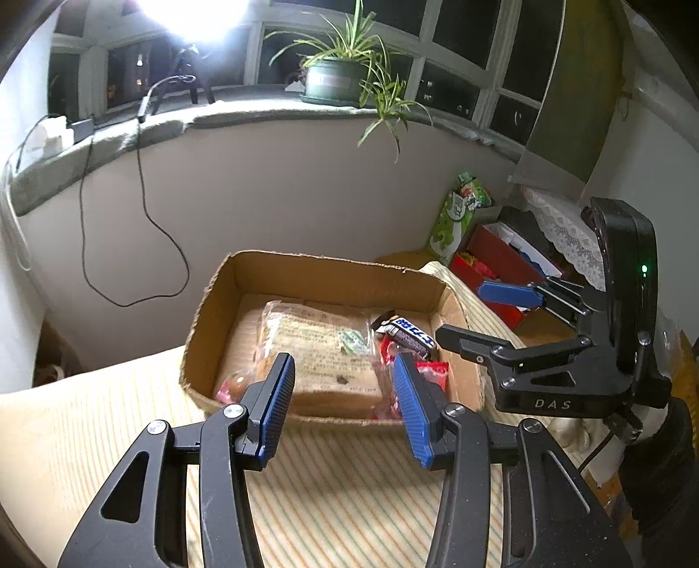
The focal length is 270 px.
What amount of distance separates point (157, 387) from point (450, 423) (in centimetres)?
27.2

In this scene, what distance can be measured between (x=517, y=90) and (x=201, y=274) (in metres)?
2.12

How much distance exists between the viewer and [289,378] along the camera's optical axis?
0.11 m

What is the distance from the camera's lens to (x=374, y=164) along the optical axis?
1.910 ft

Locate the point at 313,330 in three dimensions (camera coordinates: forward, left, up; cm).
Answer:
(21.9, 2.6, -3.4)

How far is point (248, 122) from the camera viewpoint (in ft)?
1.26

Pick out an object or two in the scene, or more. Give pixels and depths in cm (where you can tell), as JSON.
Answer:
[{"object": "cardboard box", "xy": [323, 269], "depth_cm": 30.0}, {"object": "striped cloth", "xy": [114, 415]}]

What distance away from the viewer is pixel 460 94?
131.1 centimetres

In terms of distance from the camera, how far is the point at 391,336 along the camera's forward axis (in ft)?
0.91

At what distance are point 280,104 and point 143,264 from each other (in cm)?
42.3

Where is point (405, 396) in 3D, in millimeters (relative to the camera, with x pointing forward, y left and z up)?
(92, -22, -39)

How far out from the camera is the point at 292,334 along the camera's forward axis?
0.21 metres

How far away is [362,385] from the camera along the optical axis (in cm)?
21.5

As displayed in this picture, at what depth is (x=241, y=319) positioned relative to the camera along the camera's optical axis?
0.29m

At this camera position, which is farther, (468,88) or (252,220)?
(468,88)

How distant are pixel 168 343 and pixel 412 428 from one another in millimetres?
728

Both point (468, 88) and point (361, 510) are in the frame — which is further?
point (468, 88)

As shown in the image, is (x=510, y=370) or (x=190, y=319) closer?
(x=510, y=370)
